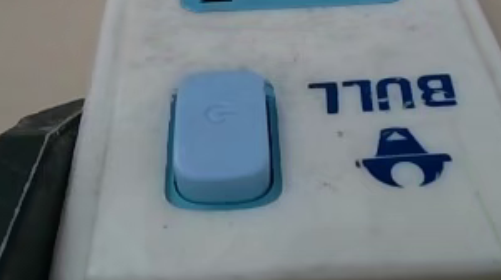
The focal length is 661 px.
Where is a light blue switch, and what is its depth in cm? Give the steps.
Position in the image: (219, 140)
Edges: (169, 139), (276, 139)
Apparent size = 276 - 169 = 107 px
True size ≈ 1.2 cm
Distance = focal length * true size / apparent size = 661 * 1.2 / 107 = 7.4 cm
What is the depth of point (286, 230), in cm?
6.6
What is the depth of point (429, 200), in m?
0.07
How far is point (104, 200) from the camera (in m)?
0.07
